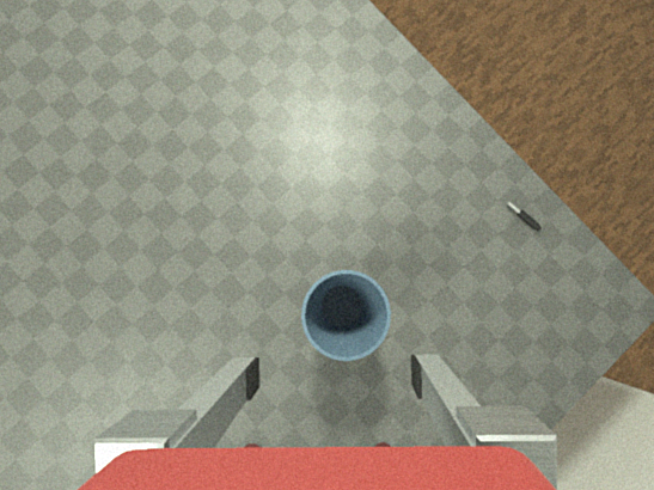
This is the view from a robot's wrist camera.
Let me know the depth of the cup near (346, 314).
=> 13.9 in
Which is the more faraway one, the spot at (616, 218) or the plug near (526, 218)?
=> The spot at (616, 218)
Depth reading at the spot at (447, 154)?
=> 15.0 in
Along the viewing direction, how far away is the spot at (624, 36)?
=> 43.8 in
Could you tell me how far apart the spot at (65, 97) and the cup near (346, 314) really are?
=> 17.1 in
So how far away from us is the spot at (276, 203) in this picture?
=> 14.8 in
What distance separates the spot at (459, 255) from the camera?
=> 14.4 in
